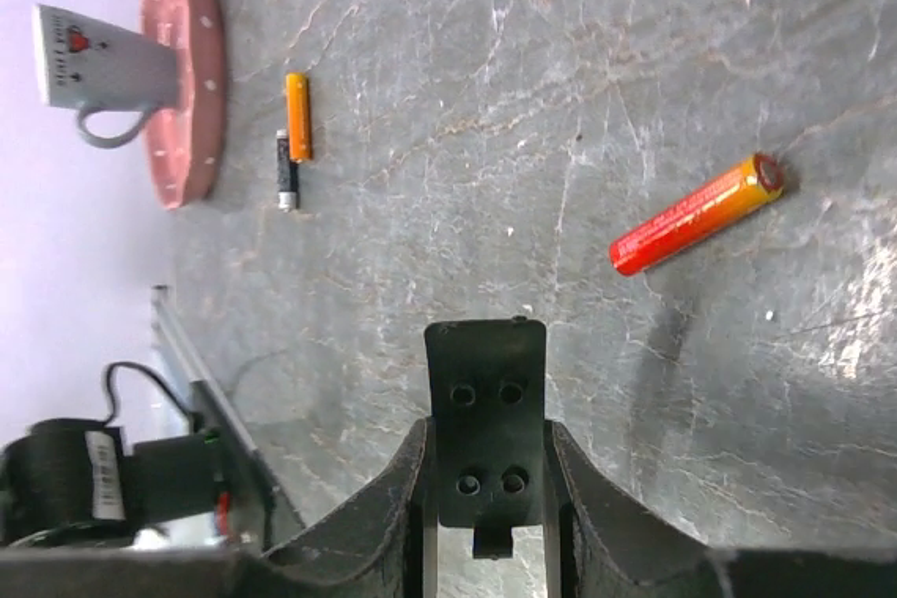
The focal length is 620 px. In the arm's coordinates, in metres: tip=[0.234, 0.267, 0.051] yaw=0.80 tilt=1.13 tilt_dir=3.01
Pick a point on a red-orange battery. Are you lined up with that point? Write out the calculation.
Red-orange battery: pixel (753, 181)
Spot straight below the gripper: (491, 435)
Offset right in the image ≈ 0.051 m
Offset up in the image ≈ 0.055 m
Image right, in the arm's axes = (cos(yaw), sin(yaw)) = (cos(0.80), sin(0.80)) = (0.697, 0.717)
Image up, in the arm's axes = (-sin(yaw), cos(yaw)) = (-0.717, 0.697)
Move = offset right · image right + offset up · image up = 0.051 · (0.697, 0.717) + 0.055 · (-0.717, 0.697) = (-0.004, 0.075) m
Target = tip + move = (0.234, 0.267) + (-0.004, 0.075) = (0.230, 0.342) m
Distance to move = √((-0.004)² + 0.075²) = 0.075 m
Lined up (within 0.02 m)? 0.075 ≥ 0.02, so no
